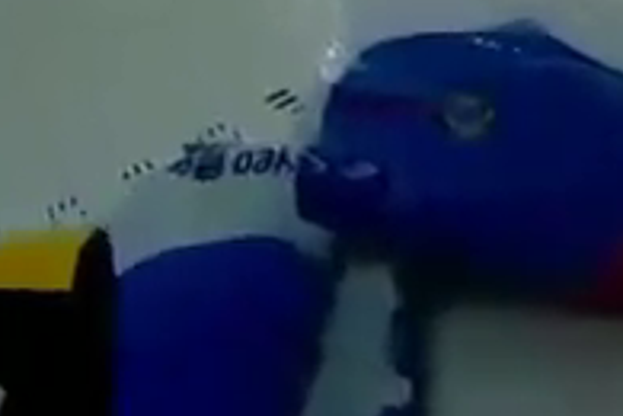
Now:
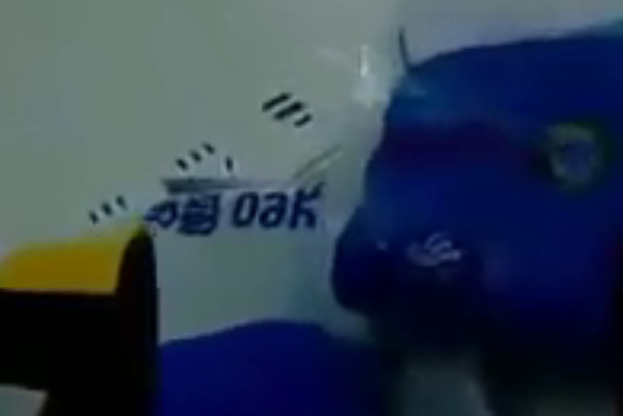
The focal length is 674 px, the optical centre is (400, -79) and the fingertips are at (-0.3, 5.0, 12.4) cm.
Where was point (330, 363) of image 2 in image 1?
[292, 271]
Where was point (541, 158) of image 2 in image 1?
[440, 116]
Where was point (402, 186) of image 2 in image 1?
[346, 133]
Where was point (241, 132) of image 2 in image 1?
[245, 114]
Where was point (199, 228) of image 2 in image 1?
[208, 175]
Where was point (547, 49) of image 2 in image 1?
[452, 40]
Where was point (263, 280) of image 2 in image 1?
[252, 208]
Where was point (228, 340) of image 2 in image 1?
[215, 250]
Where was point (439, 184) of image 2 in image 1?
[370, 131]
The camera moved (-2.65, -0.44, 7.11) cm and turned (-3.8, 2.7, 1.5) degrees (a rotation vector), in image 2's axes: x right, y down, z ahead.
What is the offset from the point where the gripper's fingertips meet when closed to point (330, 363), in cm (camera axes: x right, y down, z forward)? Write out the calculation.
In image 1: (292, 271)
Lens distortion: too large to triangulate
Depth ≈ 13.7 cm
Right of the camera ≈ -1.7 cm
Down from the camera ≈ 10.6 cm
From the fingertips = (right, down, depth) - fingertips = (-1.7, 10.6, 13.7) - (-0.3, 5.0, 12.4) = (-1.4, 5.6, 1.3) cm
Between the fingers? no
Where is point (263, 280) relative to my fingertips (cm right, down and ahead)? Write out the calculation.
In image 1: (252, 208)
Lens distortion: too large to triangulate
Depth ≈ 16.3 cm
Right of the camera ≈ -3.7 cm
Down from the camera ≈ 9.8 cm
From the fingertips = (right, down, depth) - fingertips = (-3.7, 9.8, 16.3) - (-0.3, 5.0, 12.4) = (-3.4, 4.8, 3.9) cm
Between the fingers? no
